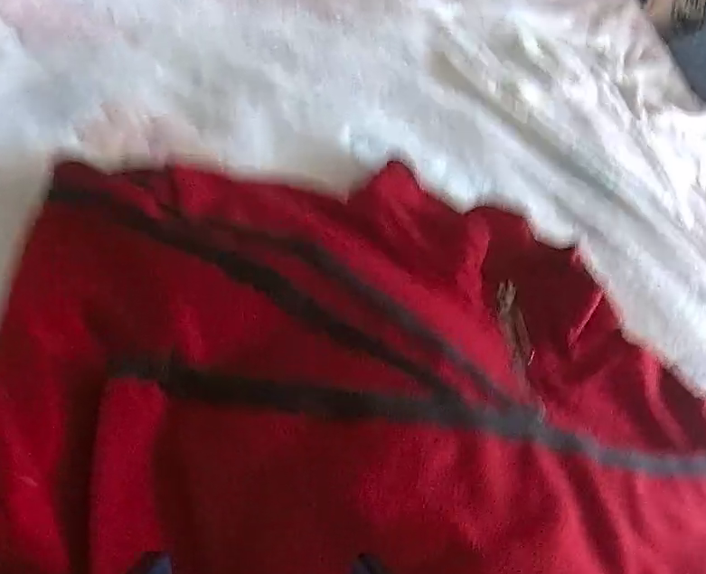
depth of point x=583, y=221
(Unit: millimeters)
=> about 474 millimeters
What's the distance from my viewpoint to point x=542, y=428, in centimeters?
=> about 25.4 centimeters
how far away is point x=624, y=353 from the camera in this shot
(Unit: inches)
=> about 13.9 inches
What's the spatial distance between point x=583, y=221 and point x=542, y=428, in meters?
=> about 0.261 meters
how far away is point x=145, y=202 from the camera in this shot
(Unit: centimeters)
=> about 22.1 centimeters
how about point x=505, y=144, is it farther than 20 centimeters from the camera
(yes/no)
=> yes
